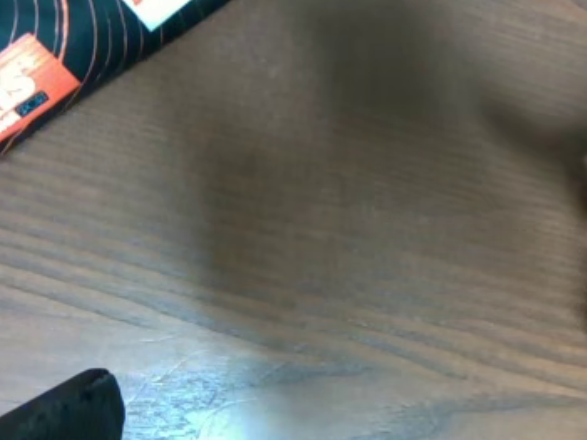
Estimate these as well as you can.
The front-to-back separation from the surface at (79, 46) back to the surface at (572, 64) is 0.04 m.
The scene depth at the surface at (9, 226) is 0.23 m.
The Euclidean distance from the surface at (179, 194) to the surface at (433, 131) measures 0.11 m.
Between the surface at (2, 77) and the surface at (333, 82), the lens is nearest to the surface at (2, 77).
Looking through the camera, the surface at (179, 194) is about 0.24 m away.
Relative to the camera, the surface at (433, 131) sits at a depth of 0.24 m.
As the crow flies, the surface at (333, 82) to the surface at (2, 77) is 0.13 m.
